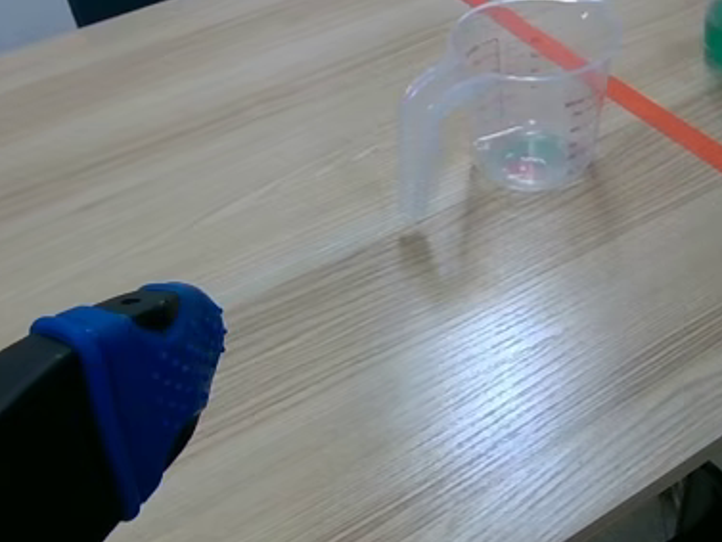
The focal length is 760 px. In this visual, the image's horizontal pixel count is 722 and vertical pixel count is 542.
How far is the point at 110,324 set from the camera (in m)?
0.094

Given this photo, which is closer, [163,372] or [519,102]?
[163,372]

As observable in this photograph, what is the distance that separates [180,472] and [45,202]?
0.792 ft

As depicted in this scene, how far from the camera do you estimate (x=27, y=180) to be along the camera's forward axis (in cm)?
52.5

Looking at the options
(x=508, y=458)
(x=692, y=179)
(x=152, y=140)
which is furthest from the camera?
(x=152, y=140)

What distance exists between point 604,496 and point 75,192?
0.378 meters

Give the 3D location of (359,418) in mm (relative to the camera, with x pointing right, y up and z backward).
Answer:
(0, -68, -348)

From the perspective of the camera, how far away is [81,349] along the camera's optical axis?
0.090 m

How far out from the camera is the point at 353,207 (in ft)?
1.490

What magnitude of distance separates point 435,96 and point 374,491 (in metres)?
0.203

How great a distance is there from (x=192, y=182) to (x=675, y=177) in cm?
30.0

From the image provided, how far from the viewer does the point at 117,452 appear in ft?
0.313

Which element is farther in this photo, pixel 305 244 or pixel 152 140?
pixel 152 140

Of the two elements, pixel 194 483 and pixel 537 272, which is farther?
pixel 537 272

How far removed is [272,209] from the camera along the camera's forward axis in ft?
1.523

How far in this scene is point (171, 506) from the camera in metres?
0.333

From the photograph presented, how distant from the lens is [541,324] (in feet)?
1.210

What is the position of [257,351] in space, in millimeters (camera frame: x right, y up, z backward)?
(-51, -41, -387)

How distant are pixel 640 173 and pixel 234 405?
0.267 meters

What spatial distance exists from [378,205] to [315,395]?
0.450ft

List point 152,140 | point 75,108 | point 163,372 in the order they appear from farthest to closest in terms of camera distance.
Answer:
point 75,108 > point 152,140 > point 163,372

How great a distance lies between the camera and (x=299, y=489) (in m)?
0.328

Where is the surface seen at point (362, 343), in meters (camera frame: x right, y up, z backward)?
(0.002, -0.037, -0.379)
